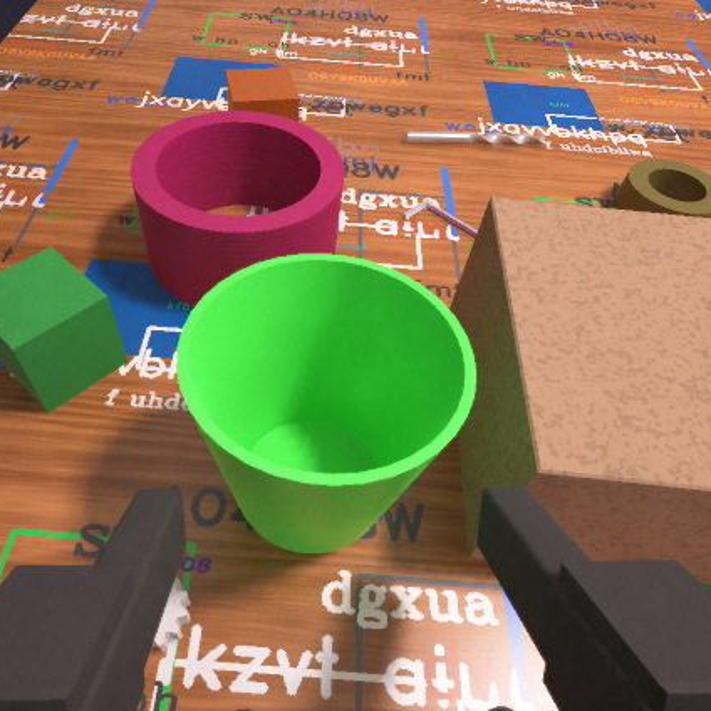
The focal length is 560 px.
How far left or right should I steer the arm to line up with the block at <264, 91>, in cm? Left 2.7 centimeters
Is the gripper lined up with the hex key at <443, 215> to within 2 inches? No
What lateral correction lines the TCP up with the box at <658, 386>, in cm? Right 9.9 centimeters
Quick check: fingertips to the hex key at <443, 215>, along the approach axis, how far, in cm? Roughly 19.6 centimeters
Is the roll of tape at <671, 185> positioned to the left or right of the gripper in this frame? Right
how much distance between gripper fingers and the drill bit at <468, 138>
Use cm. Roughly 30.7 centimeters
